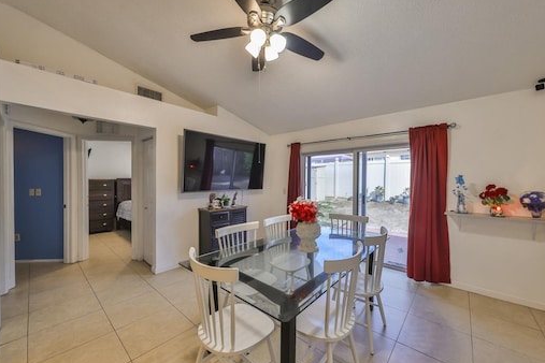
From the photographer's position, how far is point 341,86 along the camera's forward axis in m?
2.75

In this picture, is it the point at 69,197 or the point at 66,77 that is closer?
the point at 66,77

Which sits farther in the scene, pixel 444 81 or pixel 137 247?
pixel 137 247

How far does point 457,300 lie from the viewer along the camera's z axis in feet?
7.65

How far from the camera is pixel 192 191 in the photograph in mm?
3483

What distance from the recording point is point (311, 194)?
4.29m

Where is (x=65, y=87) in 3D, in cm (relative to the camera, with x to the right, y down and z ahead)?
(-215, -99, 253)

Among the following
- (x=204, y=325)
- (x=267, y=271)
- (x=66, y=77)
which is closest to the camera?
(x=204, y=325)

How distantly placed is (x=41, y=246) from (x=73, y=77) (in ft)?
8.78

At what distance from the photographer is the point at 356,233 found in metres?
2.59

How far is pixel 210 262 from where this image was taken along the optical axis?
1825 mm

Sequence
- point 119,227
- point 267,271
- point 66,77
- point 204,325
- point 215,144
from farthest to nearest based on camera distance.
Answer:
point 119,227 > point 215,144 > point 66,77 > point 267,271 > point 204,325

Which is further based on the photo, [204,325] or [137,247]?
[137,247]

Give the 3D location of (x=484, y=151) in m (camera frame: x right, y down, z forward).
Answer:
(2.45, -0.34, 2.41)

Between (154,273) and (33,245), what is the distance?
6.51ft

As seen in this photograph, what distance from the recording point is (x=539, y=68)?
1.94 metres

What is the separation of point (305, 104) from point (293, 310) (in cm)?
280

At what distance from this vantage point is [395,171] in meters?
3.27

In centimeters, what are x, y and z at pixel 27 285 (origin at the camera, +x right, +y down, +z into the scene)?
(-292, 125, 293)

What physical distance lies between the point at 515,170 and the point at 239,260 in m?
3.01

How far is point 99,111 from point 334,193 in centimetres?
349

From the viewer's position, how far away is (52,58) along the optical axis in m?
2.78

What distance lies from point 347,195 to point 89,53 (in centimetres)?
410
